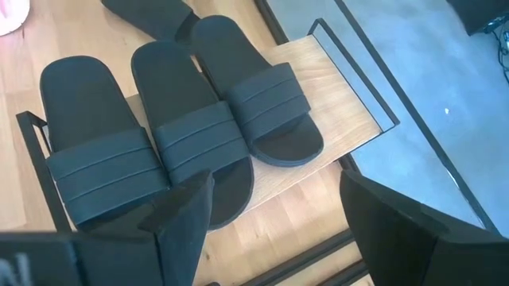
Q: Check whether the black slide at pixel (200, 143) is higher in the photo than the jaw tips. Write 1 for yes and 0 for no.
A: 1.
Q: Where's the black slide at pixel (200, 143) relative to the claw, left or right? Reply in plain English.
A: With respect to the fingers, the black slide at pixel (200, 143) is located on the left.
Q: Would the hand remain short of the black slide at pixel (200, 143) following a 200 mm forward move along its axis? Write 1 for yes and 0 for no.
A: 0
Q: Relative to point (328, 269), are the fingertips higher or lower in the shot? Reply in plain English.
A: The fingertips are higher in the shot.
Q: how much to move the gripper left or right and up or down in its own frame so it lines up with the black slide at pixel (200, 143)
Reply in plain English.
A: To line the gripper up with the black slide at pixel (200, 143) in its own frame, it should move 60 mm left and 28 mm down.
